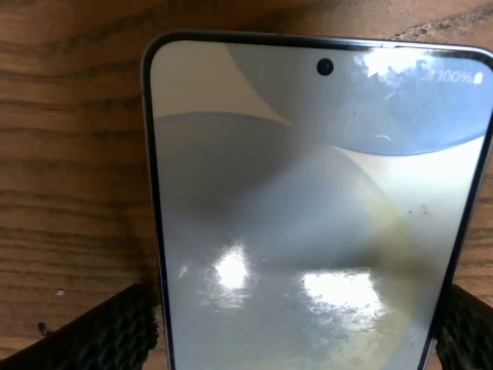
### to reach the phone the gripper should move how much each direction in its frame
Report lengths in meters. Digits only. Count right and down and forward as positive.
0.008, -0.040, 0.001

